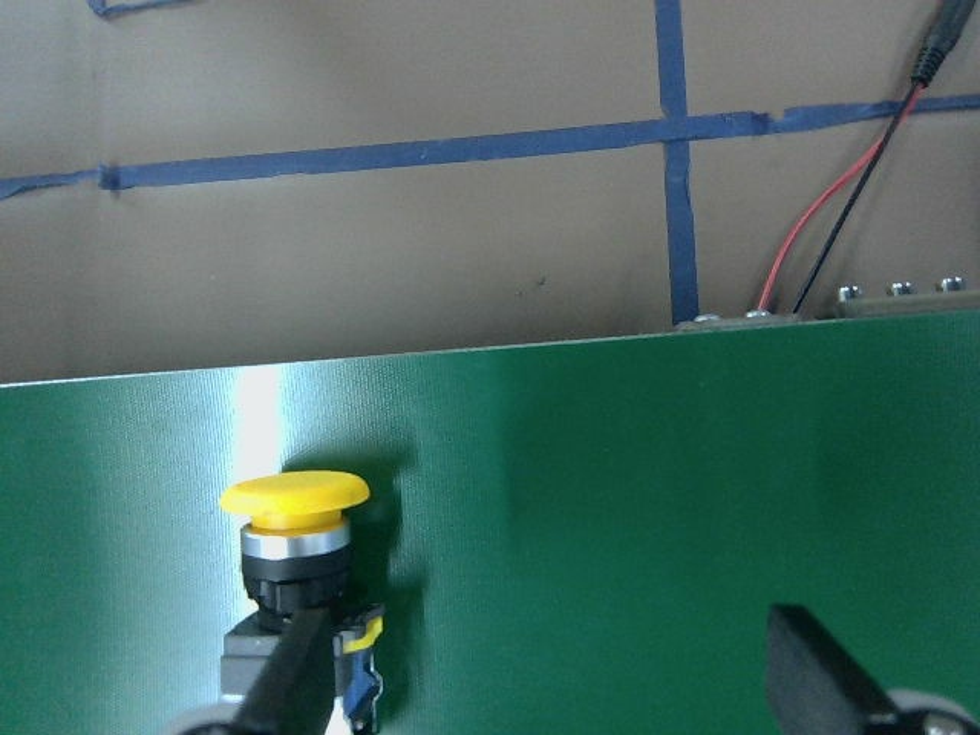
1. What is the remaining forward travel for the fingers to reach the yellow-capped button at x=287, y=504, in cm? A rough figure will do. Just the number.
4
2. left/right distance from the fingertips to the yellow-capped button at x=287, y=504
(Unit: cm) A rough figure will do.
left: 7
